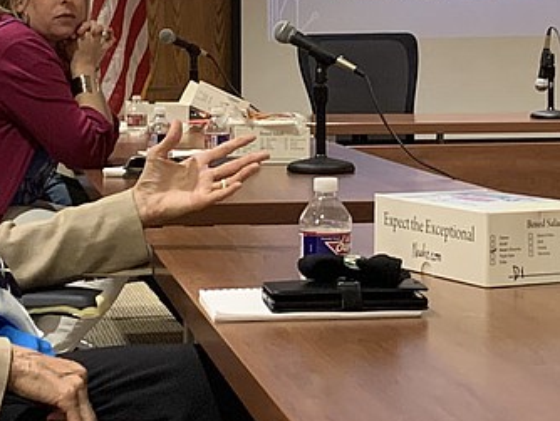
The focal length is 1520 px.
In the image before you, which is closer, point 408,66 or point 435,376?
point 435,376

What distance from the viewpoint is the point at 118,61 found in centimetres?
711

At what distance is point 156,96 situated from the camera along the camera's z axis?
763 centimetres

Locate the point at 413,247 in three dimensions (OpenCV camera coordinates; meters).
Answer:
(0.17, 0.05, 1.99)

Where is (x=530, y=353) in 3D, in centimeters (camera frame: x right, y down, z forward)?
(24, 14, 148)

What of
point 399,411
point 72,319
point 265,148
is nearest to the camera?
point 399,411

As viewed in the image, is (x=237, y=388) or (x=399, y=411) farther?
(x=237, y=388)

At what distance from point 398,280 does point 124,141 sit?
2849 millimetres

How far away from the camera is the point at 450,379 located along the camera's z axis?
138cm

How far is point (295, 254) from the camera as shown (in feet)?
7.14

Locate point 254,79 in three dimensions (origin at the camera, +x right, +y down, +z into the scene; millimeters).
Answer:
(-130, -653, 7594)

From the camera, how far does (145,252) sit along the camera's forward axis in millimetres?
2291

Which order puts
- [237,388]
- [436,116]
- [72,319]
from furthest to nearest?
1. [436,116]
2. [72,319]
3. [237,388]

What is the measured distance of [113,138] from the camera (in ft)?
12.0

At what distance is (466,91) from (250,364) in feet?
21.5

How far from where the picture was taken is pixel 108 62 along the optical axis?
7.14 metres

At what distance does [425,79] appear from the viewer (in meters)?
7.83

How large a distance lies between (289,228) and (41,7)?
1.55 m

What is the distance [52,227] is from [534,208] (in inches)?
30.0

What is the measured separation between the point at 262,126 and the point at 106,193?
454mm

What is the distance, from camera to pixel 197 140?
162 inches

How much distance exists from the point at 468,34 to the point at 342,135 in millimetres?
2972

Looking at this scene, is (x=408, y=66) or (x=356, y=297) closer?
(x=356, y=297)
